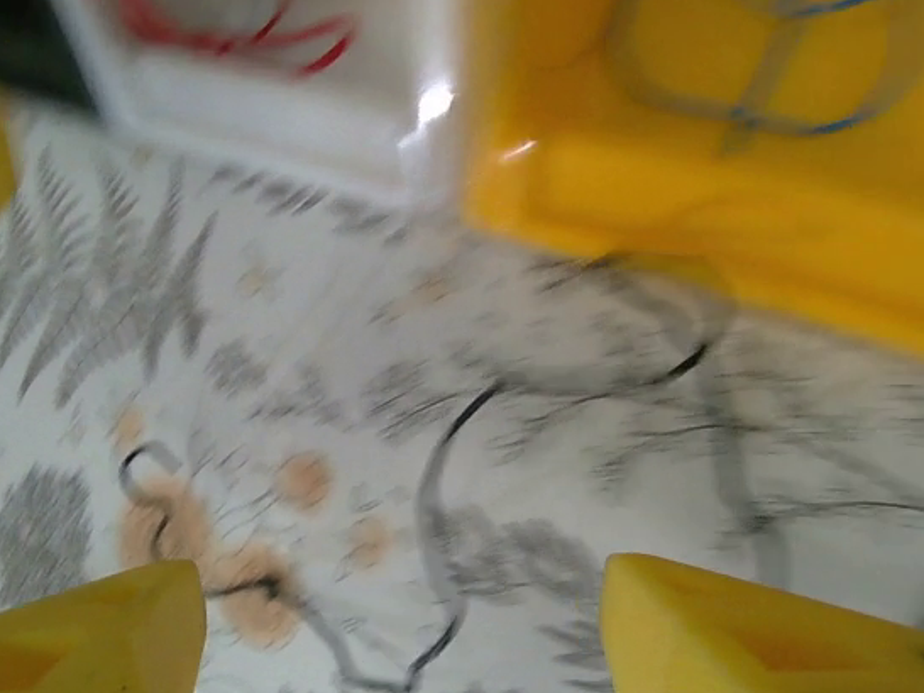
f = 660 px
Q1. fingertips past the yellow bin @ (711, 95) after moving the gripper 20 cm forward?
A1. Yes

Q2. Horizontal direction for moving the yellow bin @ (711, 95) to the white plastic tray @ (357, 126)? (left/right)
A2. Left

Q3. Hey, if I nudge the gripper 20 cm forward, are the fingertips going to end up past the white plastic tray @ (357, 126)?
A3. Yes

